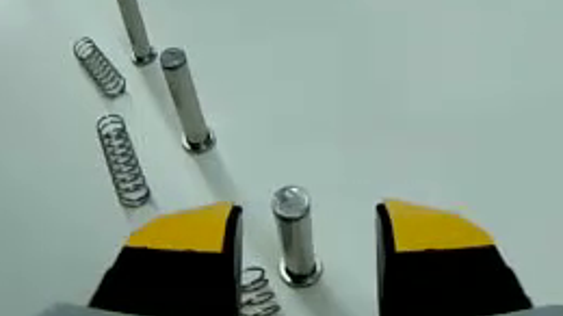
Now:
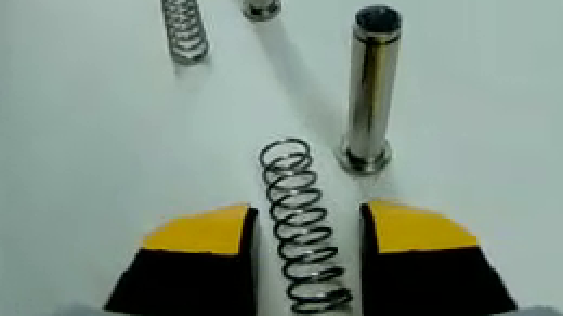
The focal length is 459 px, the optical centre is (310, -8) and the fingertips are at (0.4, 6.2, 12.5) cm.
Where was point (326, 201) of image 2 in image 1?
[284, 313]
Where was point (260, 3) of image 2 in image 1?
[196, 138]
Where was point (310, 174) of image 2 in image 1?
[268, 293]
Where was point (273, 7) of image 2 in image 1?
[209, 141]
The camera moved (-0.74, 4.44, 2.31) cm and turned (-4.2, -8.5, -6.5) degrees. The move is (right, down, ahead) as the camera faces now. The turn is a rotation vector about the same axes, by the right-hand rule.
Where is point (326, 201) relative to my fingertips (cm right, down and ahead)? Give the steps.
Match in image 1: (284, 313)
Lens distortion: too large to triangulate
Estimated depth ≈ 12.6 cm
Right of the camera ≈ 0.5 cm
Down from the camera ≈ 6.2 cm
From the fingertips = (right, down, depth) − fingertips = (0.5, 6.2, 12.6) − (0.4, 6.2, 12.5) = (0.1, 0.0, 0.1) cm
Between the fingers? yes
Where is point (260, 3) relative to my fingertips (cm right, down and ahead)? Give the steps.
Match in image 1: (196, 138)
Lens distortion: too large to triangulate
Estimated depth ≈ 19.4 cm
Right of the camera = (x − centre x) × depth / focal length = (260 − 310) × 19.4 / 459 = -2.1 cm
Down from the camera = (y − centre y) × depth / focal length = (3 − (-8)) × 19.4 / 459 = 0.5 cm
From the fingertips = (right, down, depth) − fingertips = (-2.1, 0.5, 19.4) − (0.4, 6.2, 12.5) = (-2.5, -5.7, 6.9) cm
Between the fingers? no
